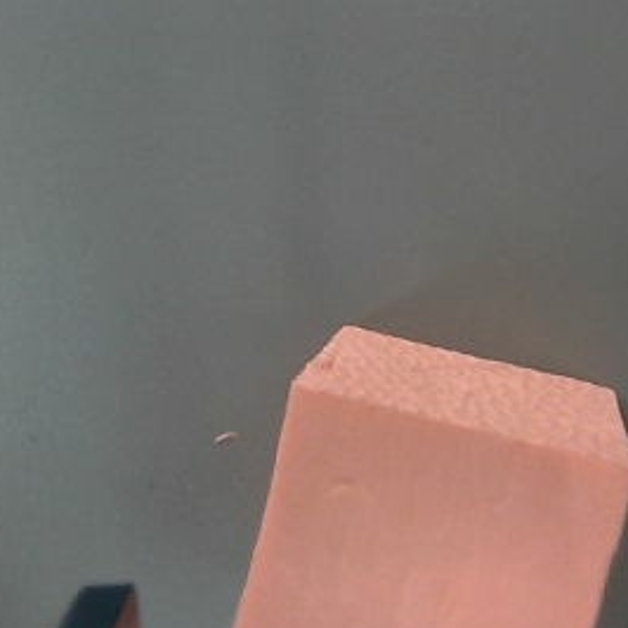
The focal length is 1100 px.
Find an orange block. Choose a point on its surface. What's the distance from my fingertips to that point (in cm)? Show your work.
Where the fingertips would meet: pixel (466, 604), depth ≈ 16.0 cm
Orange block: pixel (452, 494), depth ≈ 17.6 cm
Forward = object depth - fingertip depth = 17.6 - 16.0 = 1.6 cm
Right of the fingertips ≈ -0.1 cm
Down from the fingertips ≈ -1.2 cm
Distance = √(forward² + right² + down²) = √(1.6² + (-0.1)² + (-1.2)²) = 2.0 cm
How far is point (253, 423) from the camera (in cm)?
23.9
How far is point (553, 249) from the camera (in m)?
0.229
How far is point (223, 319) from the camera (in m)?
0.239
